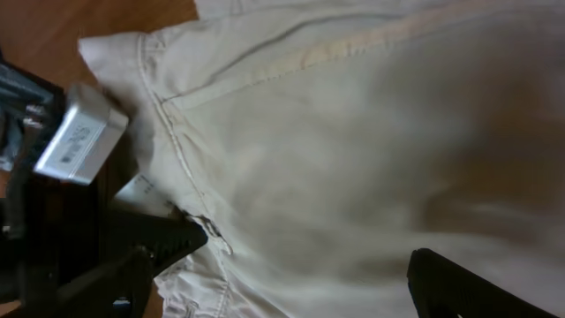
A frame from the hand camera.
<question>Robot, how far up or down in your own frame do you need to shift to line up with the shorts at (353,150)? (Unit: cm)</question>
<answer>0.9 centimeters up</answer>
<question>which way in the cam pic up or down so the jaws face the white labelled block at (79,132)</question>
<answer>up</answer>
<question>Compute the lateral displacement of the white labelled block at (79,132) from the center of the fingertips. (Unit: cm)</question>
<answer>9.5 centimeters to the left</answer>
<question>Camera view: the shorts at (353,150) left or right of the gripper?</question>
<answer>right</answer>
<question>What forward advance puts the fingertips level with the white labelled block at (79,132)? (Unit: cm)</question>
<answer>around 5.5 centimeters</answer>
